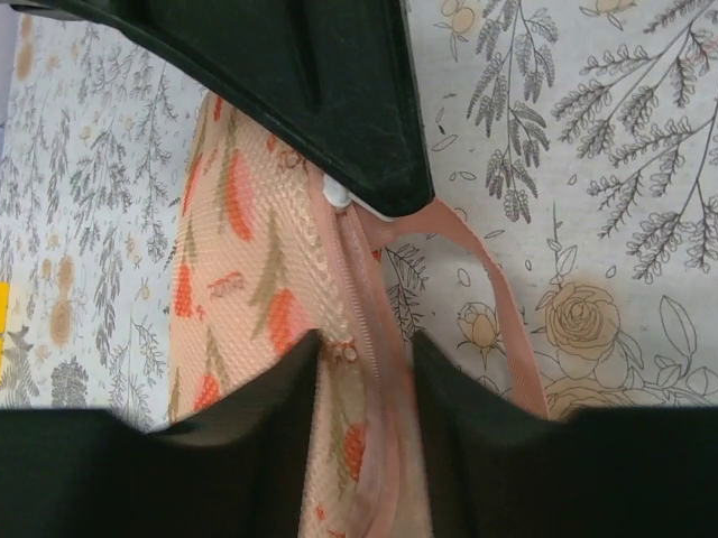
Range to pixel (x=559, y=330)? (Unit: centimetres) Leave out the unit.
Answer: 17.7
Range to the zip at (x=368, y=325)? (Unit: centimetres) Leave out the unit.
Answer: 13.0
Range to pixel (x=284, y=296)? (Unit: centimetres) Leave out the unit.
Answer: 14.5
Range to pixel (x=138, y=356)? (Unit: centimetres) Leave out the unit.
Answer: 33.7
Range to pixel (x=30, y=161)? (Unit: centimetres) Leave out the unit.
Answer: 47.5
Range to pixel (x=651, y=130)? (Unit: centimetres) Leave out the unit.
Answer: 16.5
